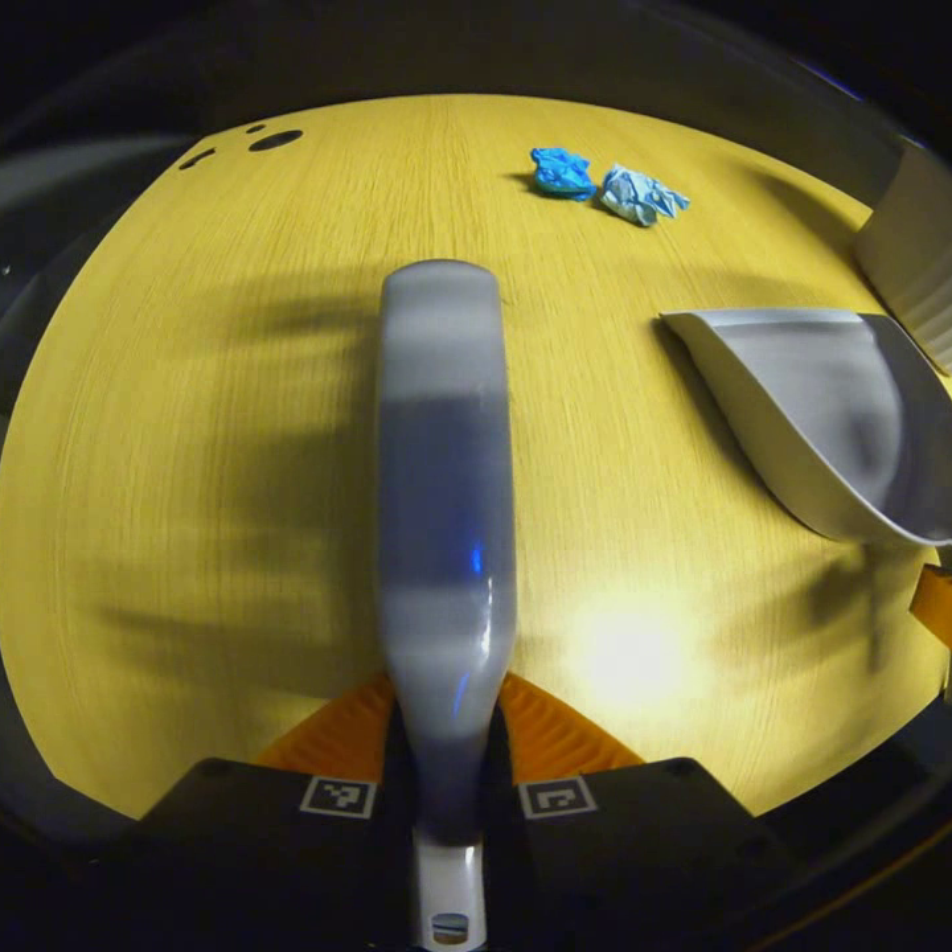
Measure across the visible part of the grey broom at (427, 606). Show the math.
True size ≈ 3.5 cm
Endpoints: (378, 606), (515, 606)
Size in pixels = 515 - 378 = 137 px
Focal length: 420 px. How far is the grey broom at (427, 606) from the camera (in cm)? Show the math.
Distance = focal length × true size / size in pixels = 420 × 3.5 / 137 = 10.7 cm
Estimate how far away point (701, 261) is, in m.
0.195
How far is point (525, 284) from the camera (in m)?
0.186
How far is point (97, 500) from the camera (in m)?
0.160
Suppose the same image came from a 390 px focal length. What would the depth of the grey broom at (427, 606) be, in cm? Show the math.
Distance = focal length × true size / size in pixels = 390 × 3.5 / 137 = 10.0 cm
